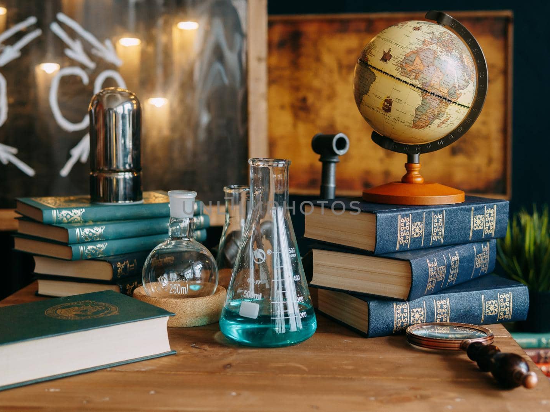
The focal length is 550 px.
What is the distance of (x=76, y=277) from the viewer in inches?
37.3

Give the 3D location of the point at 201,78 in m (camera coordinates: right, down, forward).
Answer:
(-0.21, -0.37, 1.61)

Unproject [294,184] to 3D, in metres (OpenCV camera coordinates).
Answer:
(0.07, -0.08, 2.07)

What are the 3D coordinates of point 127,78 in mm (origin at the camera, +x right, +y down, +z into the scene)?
(-423, -367, 1573)

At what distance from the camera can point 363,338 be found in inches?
30.4

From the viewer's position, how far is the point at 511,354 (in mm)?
605

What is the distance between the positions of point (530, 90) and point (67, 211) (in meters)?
1.76

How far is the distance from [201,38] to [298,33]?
1.76ft

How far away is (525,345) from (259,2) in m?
1.28

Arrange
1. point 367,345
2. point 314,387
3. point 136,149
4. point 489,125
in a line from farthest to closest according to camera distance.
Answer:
point 489,125 > point 136,149 > point 367,345 > point 314,387

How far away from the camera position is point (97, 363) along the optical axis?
0.64 metres

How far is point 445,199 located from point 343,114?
4.03 feet

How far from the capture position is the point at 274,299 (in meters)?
0.71

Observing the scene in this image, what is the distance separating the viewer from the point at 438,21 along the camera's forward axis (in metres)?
0.87

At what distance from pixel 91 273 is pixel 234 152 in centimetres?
79

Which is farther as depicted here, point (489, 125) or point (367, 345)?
point (489, 125)

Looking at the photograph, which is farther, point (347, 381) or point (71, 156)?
point (71, 156)

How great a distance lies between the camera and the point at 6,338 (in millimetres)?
587

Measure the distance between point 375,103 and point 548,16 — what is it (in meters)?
1.54

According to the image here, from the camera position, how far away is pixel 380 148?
2015 mm

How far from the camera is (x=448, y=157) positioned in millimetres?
1996

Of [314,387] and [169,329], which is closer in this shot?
[314,387]

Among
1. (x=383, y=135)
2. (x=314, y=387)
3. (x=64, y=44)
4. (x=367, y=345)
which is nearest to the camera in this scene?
(x=314, y=387)
